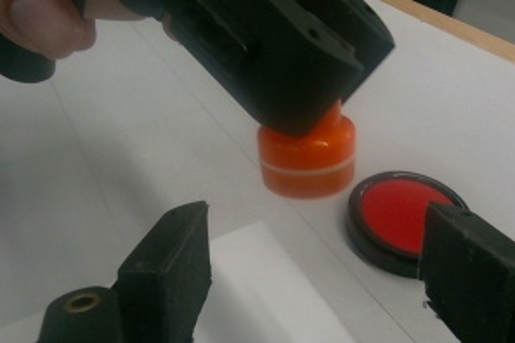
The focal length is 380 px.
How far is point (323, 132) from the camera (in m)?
0.080
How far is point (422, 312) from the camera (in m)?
0.176
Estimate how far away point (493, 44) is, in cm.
44.5
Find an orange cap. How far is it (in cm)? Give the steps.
Location: (306, 163)
Edges: (262, 171), (355, 141)
Apparent size = sqrt((355 - 262)^2 + (171 - 141)^2) = 98 px
True size ≈ 2.2 cm
Distance from the camera = focal length * true size / apparent size = 380 * 2.2 / 98 = 8.5 cm
